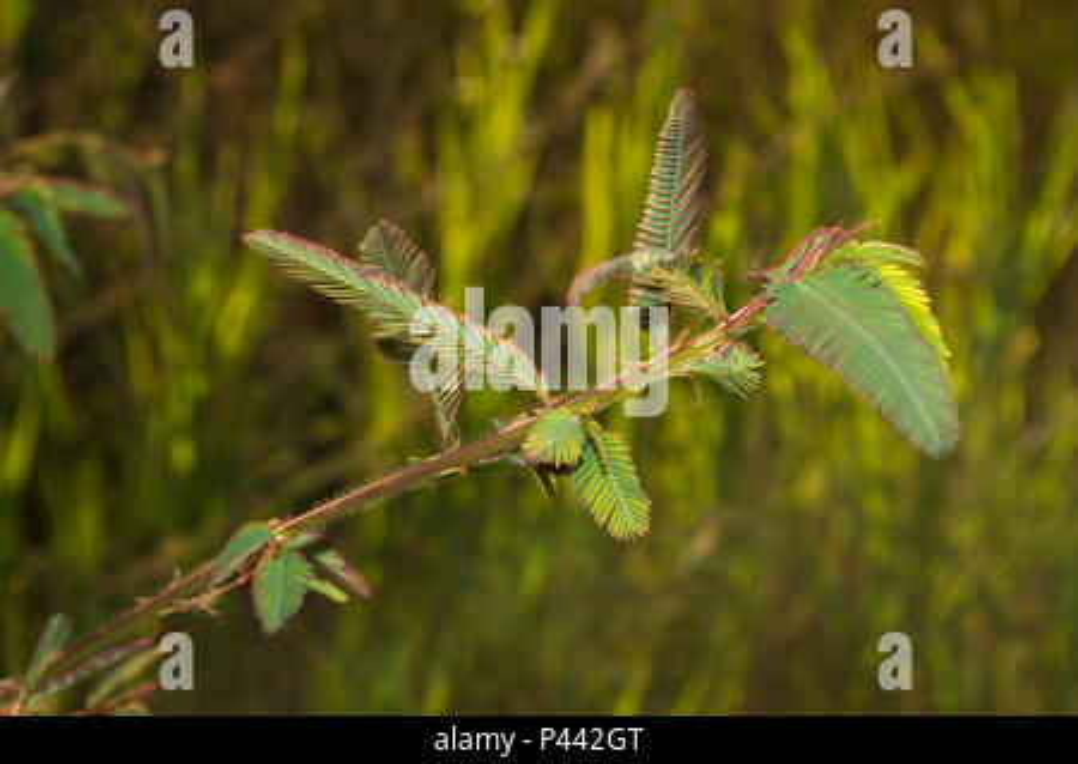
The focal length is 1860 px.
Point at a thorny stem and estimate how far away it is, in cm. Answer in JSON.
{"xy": [451, 461], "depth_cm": 29.5}
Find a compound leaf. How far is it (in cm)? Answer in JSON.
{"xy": [612, 484], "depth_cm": 29.4}
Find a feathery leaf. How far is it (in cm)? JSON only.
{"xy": [870, 348], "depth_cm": 25.7}
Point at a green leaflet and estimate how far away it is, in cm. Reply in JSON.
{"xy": [398, 310], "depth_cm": 29.2}
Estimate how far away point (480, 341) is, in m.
0.291
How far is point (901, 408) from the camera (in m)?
0.251
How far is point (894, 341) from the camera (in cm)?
25.7
